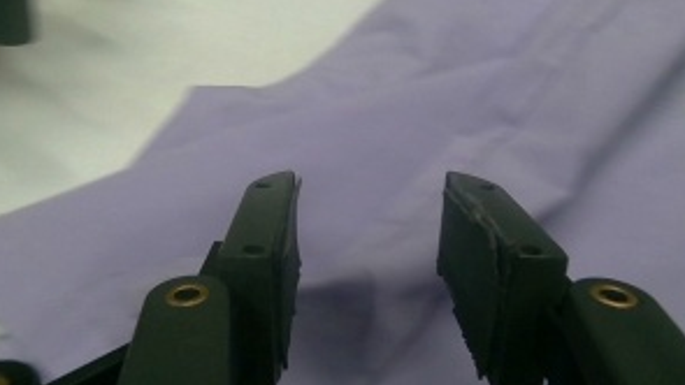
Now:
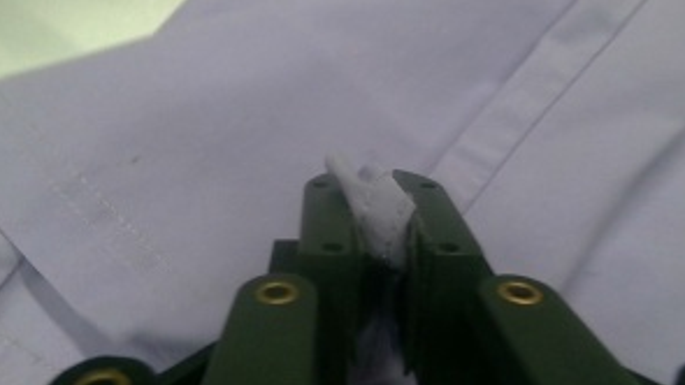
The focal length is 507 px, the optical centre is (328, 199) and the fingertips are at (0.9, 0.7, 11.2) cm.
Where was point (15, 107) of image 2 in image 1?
[25, 235]
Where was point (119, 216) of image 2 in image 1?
[110, 323]
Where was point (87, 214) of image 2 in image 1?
[83, 322]
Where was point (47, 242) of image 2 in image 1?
[53, 347]
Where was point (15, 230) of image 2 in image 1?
[26, 339]
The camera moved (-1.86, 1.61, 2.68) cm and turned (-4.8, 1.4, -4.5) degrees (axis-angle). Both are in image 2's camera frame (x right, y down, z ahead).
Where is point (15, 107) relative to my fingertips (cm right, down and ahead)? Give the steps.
In image 1: (25, 235)
Lens distortion: small
Corrected for the turn = (25, 235) rotated by (4.8, -1.4, 4.5) degrees = (8, 168)
Parallax in y = 168 − 107 = 61 px
Pixels from centre = 168 − 199 = -31 px
Depth = (focal length × move down − pixels from centre × move ahead) / parallax = (507 × 1.61 − (-31) × 2.68) / 61 = (816.27 − (-83.08)) / 61 = 899.35 / 61 = 14.7 cm
Right of the camera = (x − centre x) × depth / focal length = (15 − 328) × 14.7 / 507 = -9.1 cm
Down from the camera = (y − centre y) × depth / focal length = (107 − 199) × 14.7 / 507 = -2.7 cm
From the fingertips = (right, down, depth) − fingertips = (-9.1, -2.7, 14.7) − (0.9, 0.7, 11.2) = (-10.0, -3.4, 3.5) cm
If I closed now, would that point be between the fingertips? no
